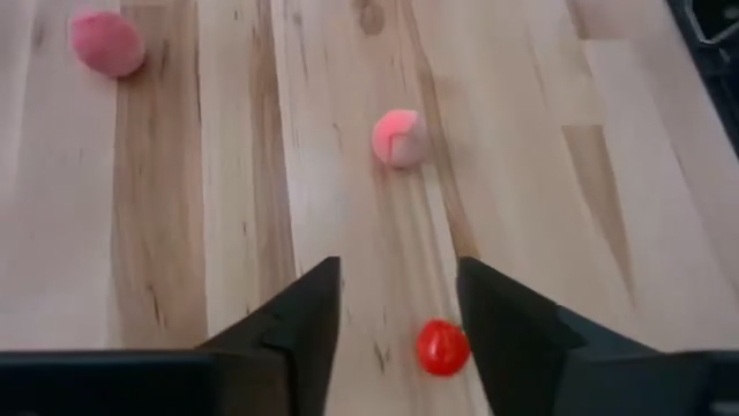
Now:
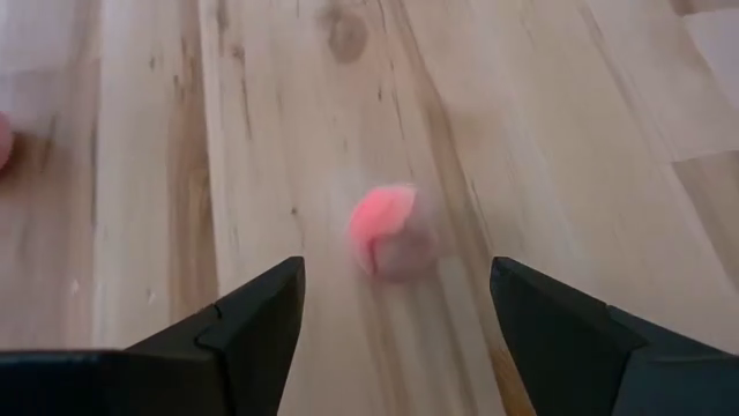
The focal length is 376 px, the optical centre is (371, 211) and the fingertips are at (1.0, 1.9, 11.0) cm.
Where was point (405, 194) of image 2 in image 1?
[411, 114]
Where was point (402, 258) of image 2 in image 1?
[406, 149]
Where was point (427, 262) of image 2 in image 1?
[418, 159]
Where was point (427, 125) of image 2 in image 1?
[420, 83]
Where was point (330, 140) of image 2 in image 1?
[359, 85]
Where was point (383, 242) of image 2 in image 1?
[397, 138]
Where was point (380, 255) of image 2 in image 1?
[394, 145]
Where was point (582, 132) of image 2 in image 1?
[513, 100]
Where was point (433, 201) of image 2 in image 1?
[421, 128]
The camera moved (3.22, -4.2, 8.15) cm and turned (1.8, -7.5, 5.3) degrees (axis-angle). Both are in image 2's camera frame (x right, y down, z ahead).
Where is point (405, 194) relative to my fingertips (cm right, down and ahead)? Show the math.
In image 1: (411, 114)
Lens distortion: small
With the camera's turn undone = (411, 114) rotated by (-1.8, 7.5, -5.3) degrees = (452, 119)
Disparity in y = 119 - 194 = -75 px
Pixels from centre = 119 - 211 = -92 px
Depth = (focal length * move down - pixels from centre * move ahead) / disparity = (376 * (-4.2) - (-92) * 8.15) / (-75) = (-1579.2 - (-749.8)) / (-75) = -829.4 / (-75) = 11.1 cm
Right of the camera = (x - centre x) * depth / focal length = (405 - 371) * 11.1 / 376 = 1.0 cm
Down from the camera = (y - centre y) * depth / focal length = (194 - 211) * 11.1 / 376 = -0.5 cm
Offset = (right, down, depth) - fingertips = (1.0, -0.5, 11.1) - (1.0, 1.9, 11.0) = (0.0, -2.4, 0.1) cm
Between the fingers? no
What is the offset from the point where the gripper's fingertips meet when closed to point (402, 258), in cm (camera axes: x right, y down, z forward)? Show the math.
In image 1: (406, 149)
Lens distortion: small
With the camera's turn undone = (406, 149) rotated by (-1.8, 7.5, -5.3) degrees = (451, 155)
Disparity in y = 155 - 258 = -103 px
Pixels from centre = 155 - 211 = -56 px
Depth = (focal length * move down - pixels from centre * move ahead) / disparity = (376 * (-4.2) - (-56) * 8.15) / (-103) = (-1579.2 - (-456.4)) / (-103) = -1122.8 / (-103) = 10.9 cm
Right of the camera = (x - centre x) * depth / focal length = (402 - 371) * 10.9 / 376 = 0.9 cm
Down from the camera = (y - centre y) * depth / focal length = (258 - 211) * 10.9 / 376 = 1.4 cm
Offset = (right, down, depth) - fingertips = (0.9, 1.4, 10.9) - (1.0, 1.9, 11.0) = (-0.1, -0.5, -0.1) cm
Between the fingers? yes
